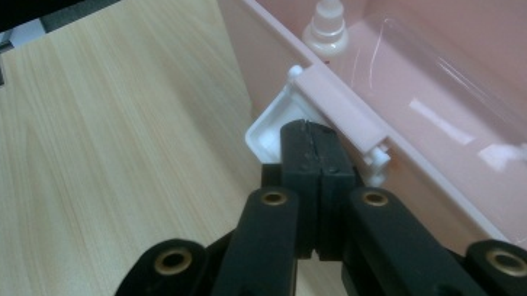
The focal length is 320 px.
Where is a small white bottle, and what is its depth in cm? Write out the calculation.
Pixel: (325, 34)
Edge pixels: (311, 22), (347, 34)
Apparent span = √((347 − 311)² + (34 − 22)²) = 38 px
Actual span ≈ 2.3 cm
Distance = focal length × actual span / apparent span = 320 × 2.3 / 38 = 19.4 cm
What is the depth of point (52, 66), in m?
0.273
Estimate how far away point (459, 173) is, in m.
0.210
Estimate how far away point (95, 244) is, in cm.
20.1
